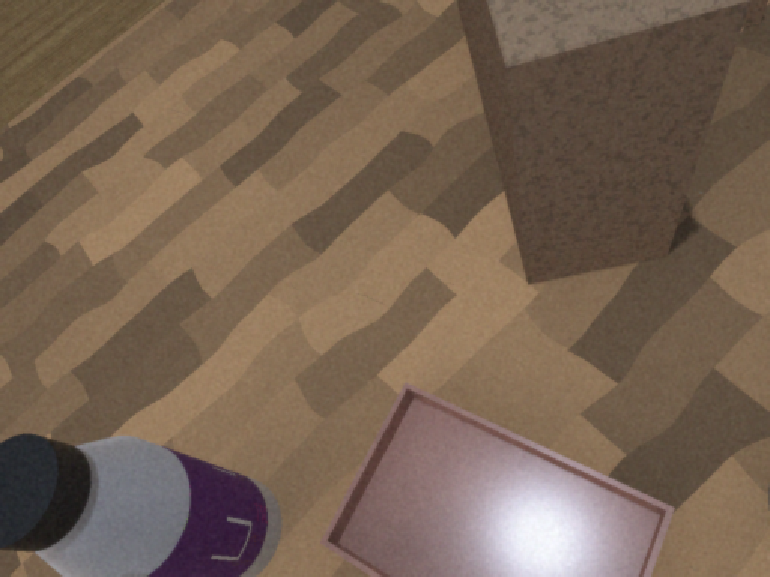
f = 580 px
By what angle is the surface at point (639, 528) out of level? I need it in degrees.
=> 0
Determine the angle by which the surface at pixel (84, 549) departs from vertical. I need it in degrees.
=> 22
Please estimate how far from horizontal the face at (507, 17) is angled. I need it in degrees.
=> 0
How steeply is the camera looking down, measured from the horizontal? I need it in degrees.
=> 59
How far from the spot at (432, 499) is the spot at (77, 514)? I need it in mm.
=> 139
